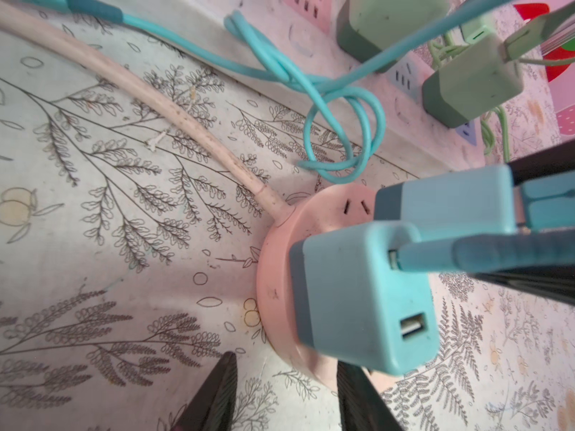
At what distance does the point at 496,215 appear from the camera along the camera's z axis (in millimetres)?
73

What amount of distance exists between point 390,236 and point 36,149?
13.2 cm

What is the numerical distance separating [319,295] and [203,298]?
59 millimetres

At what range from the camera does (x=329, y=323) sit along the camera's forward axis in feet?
0.258

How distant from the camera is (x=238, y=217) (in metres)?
0.128

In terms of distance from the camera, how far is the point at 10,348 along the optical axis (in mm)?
79

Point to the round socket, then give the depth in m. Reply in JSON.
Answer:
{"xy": [277, 268], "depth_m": 0.104}

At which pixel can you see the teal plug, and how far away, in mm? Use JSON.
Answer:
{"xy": [449, 201], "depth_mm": 84}

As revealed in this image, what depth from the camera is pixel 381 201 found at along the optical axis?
0.341 ft

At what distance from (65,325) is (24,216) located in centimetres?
4.1

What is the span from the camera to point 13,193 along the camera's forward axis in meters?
0.088

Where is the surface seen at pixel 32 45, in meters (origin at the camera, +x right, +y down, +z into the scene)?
(-0.103, -0.064, 0.101)

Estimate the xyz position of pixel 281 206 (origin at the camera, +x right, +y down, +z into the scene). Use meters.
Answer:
(-0.004, -0.004, 0.138)

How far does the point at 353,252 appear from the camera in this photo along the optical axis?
70 mm

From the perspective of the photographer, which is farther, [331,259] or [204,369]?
[204,369]

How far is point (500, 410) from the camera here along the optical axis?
8.43 inches

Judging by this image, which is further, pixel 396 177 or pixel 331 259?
pixel 396 177

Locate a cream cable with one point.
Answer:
[176, 111]

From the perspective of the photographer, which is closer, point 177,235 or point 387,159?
point 177,235

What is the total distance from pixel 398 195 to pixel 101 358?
0.428 feet
